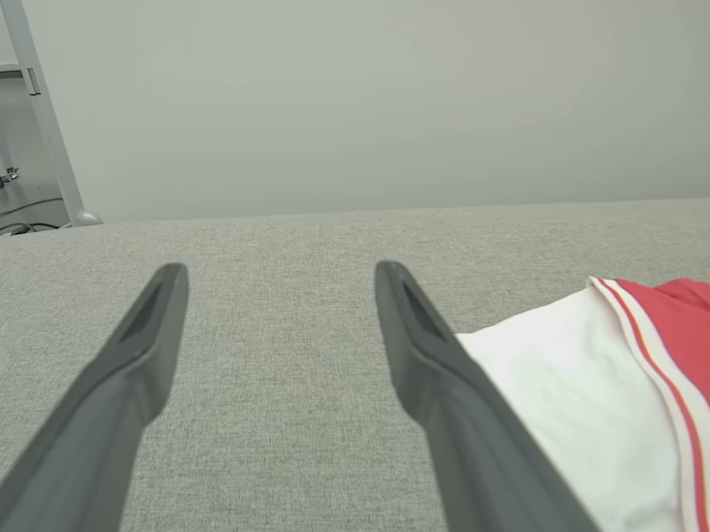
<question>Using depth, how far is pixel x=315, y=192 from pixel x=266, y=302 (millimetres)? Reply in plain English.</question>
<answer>The distance from pixel x=315, y=192 to pixel x=266, y=302 is 371 mm.</answer>
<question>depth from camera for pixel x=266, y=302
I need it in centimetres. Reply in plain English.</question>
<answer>Relative to the camera, pixel x=266, y=302 sits at a depth of 29.9 cm.</answer>
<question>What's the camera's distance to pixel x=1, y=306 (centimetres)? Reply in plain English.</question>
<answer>Relative to the camera, pixel x=1, y=306 sits at a depth of 29.4 cm.</answer>
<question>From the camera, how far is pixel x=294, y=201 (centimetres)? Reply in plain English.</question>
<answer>Pixel x=294, y=201 has a depth from the camera of 65.3 cm.</answer>
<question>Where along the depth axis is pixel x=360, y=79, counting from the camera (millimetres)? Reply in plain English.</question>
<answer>From the lens, pixel x=360, y=79 is about 564 mm away.</answer>
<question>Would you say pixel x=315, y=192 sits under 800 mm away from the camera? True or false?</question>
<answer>True.</answer>
